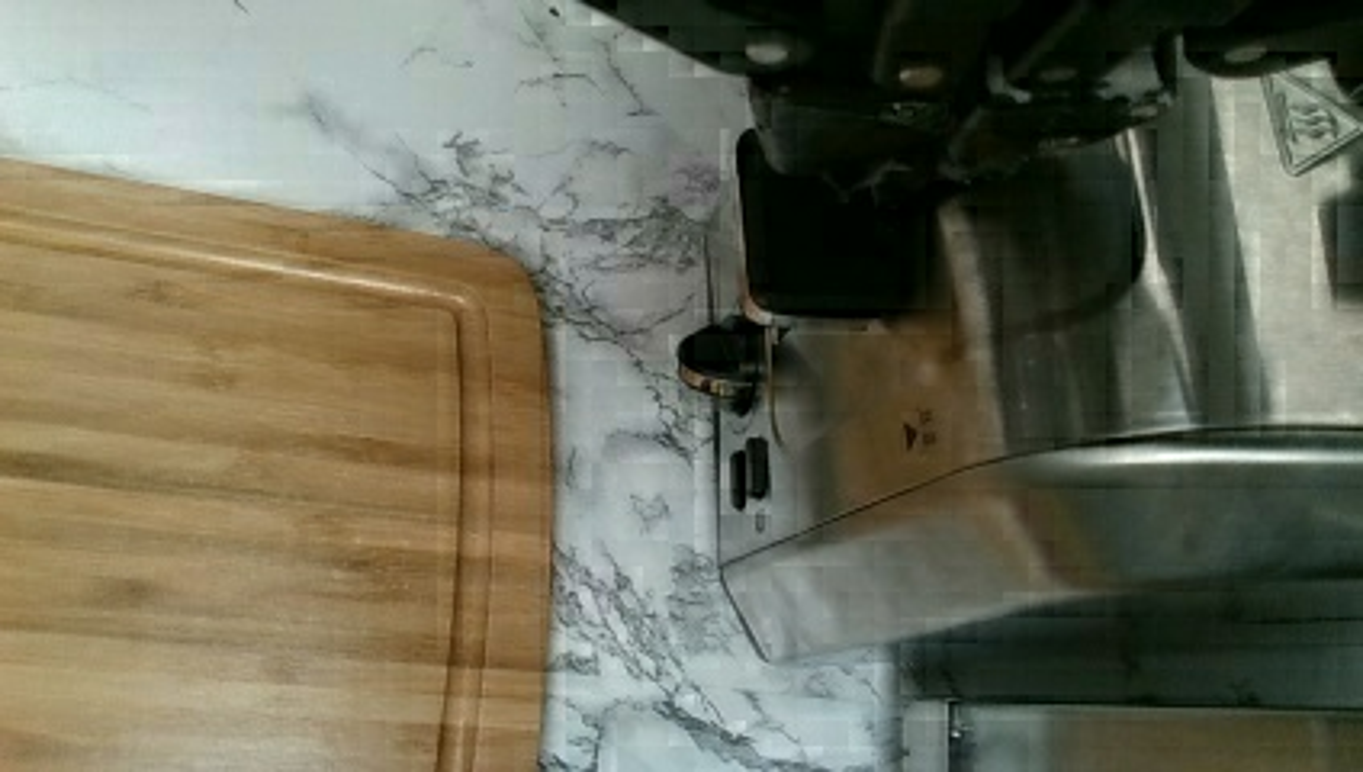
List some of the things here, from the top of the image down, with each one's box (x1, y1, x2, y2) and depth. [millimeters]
silver toaster: [682, 74, 1363, 659], 155 mm
wooden cutting board: [0, 161, 550, 772], 268 mm

